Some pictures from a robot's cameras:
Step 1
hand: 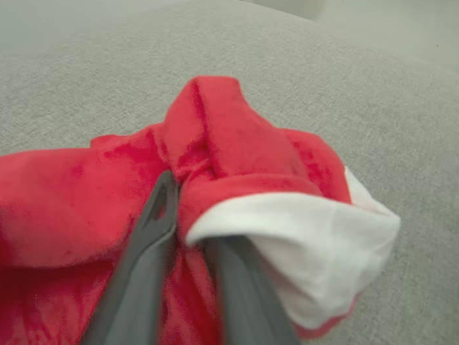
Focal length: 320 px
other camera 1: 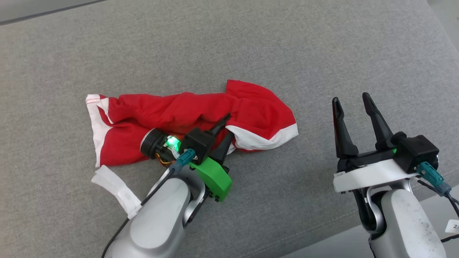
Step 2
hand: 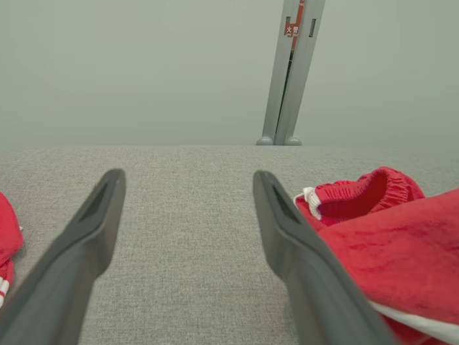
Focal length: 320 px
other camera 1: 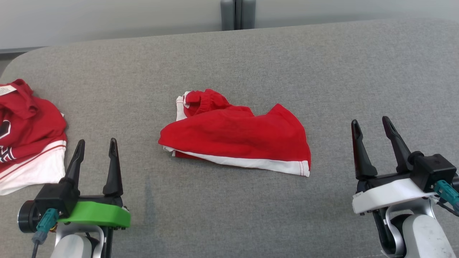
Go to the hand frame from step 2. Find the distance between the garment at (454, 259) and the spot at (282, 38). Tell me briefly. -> 55.6 centimeters or so.
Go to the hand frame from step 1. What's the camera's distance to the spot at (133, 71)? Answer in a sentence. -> It's roughly 26.0 centimeters from the lens.
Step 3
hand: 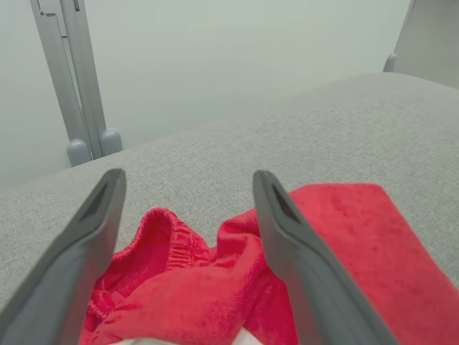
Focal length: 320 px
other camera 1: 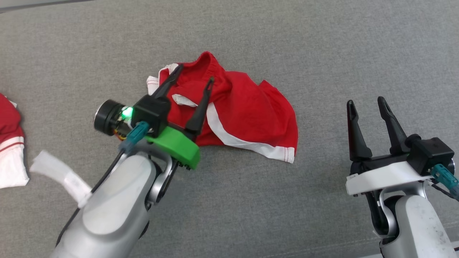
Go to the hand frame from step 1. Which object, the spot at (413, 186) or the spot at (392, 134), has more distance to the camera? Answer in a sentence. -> The spot at (392, 134) is further away.
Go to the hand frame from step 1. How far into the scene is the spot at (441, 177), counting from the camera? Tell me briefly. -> Approximately 24.5 centimeters.
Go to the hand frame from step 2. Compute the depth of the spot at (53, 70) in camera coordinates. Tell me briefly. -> Maybe 60.1 centimeters.
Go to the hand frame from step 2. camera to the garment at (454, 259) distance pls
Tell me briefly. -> Somewhere near 19.2 centimeters.
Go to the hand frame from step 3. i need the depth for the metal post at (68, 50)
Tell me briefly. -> Estimated at 48.9 centimeters.
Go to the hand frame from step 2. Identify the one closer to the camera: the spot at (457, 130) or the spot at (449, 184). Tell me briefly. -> The spot at (449, 184), it seems.
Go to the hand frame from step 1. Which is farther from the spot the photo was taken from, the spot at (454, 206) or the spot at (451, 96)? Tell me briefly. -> The spot at (451, 96), I'd say.
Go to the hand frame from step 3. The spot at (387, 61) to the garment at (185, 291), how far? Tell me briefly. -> Estimated: 115.6 centimeters.
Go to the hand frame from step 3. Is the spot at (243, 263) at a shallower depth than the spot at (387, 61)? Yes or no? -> yes
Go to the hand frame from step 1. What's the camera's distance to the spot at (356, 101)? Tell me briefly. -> About 29.6 centimeters from the camera.
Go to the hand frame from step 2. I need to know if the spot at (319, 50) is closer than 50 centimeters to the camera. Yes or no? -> no
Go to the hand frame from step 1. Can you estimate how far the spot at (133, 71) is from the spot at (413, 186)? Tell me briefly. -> Approximately 22.4 centimeters.
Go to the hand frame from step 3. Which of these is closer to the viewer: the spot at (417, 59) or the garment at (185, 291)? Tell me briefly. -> Going with the garment at (185, 291).
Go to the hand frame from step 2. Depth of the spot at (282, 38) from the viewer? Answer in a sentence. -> The camera is 65.0 centimeters from the spot at (282, 38).
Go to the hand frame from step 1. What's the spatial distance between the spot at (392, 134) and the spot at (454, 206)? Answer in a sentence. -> My estimate is 6.9 centimeters.
